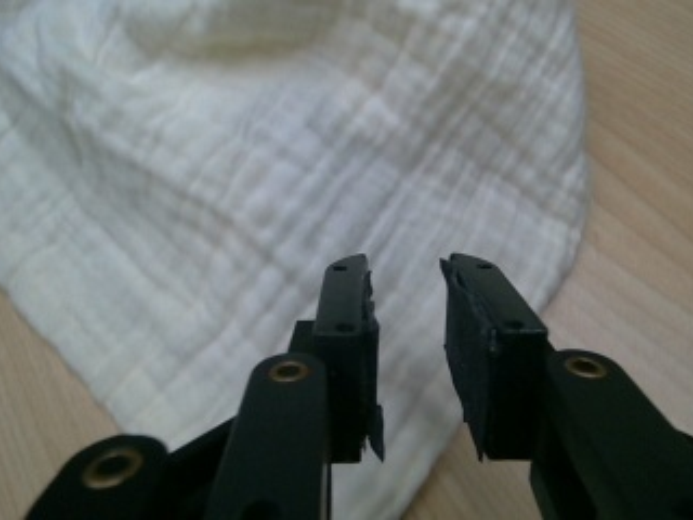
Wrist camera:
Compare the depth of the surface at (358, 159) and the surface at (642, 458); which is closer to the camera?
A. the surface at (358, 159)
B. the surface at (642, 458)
B.
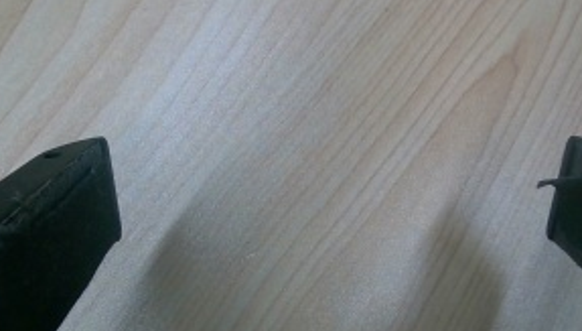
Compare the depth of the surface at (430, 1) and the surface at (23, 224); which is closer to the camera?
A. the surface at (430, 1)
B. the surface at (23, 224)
B.
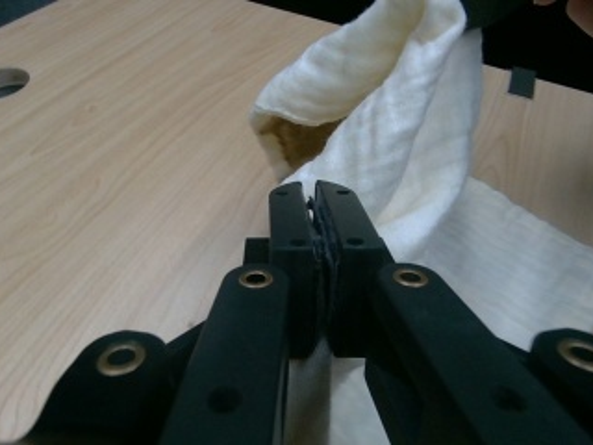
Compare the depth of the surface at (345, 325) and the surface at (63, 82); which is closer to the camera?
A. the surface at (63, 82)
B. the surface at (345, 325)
B.
